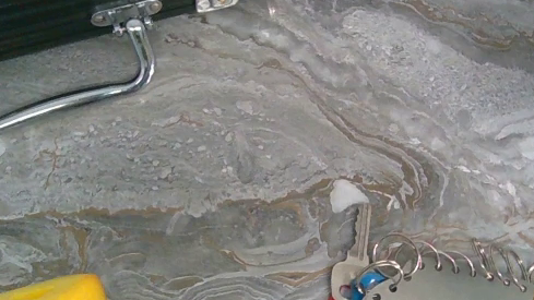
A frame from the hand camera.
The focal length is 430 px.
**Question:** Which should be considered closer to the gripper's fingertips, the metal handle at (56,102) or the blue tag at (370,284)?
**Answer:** blue tag

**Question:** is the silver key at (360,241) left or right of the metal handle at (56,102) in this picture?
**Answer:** right

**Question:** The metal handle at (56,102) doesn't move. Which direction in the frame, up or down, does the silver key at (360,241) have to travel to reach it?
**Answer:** up

